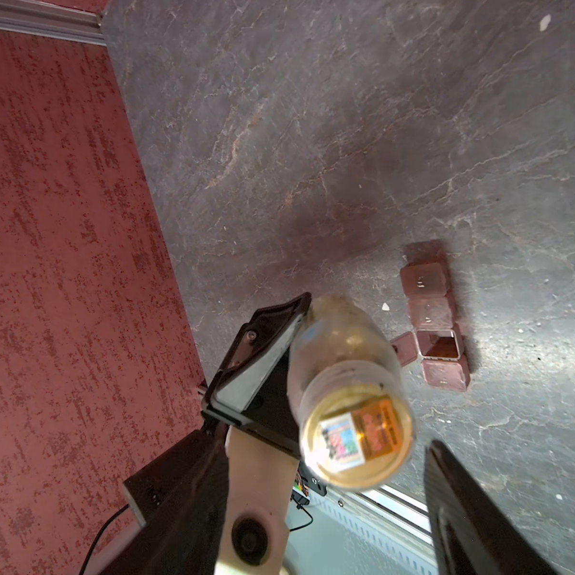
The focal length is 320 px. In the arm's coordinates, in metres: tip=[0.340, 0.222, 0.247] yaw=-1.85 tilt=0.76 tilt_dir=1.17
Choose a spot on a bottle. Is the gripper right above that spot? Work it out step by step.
Bottle: pixel (345, 390)
Going straight down, the gripper lands at: (350, 433)
Gap right in the picture ≈ -0.005 m
Gap up in the picture ≈ 0.011 m
Picture right, in the arm's axes = (cos(yaw), sin(yaw)) = (cos(-1.85), sin(-1.85)) = (-0.276, -0.961)
Picture up, in the arm's axes = (-sin(yaw), cos(yaw)) = (0.961, -0.276)
Move = gap right * picture right + gap up * picture up = -0.005 * (-0.276, -0.961) + 0.011 * (0.961, -0.276) = (0.012, 0.002) m
New position = tip + move = (0.340, 0.222) + (0.012, 0.002) = (0.352, 0.224) m
Distance to move = sqrt(0.012^2 + 0.002^2) = 0.012 m
Lined up (within 0.02 m)? 0.012 < 0.02, so yes
